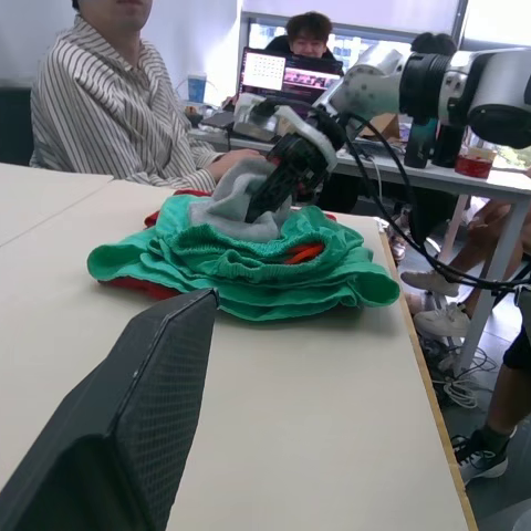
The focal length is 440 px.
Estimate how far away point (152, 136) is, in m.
0.888
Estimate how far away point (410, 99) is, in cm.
43.1
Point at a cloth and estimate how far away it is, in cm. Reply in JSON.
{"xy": [180, 257], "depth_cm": 38.6}
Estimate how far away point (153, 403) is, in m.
0.065
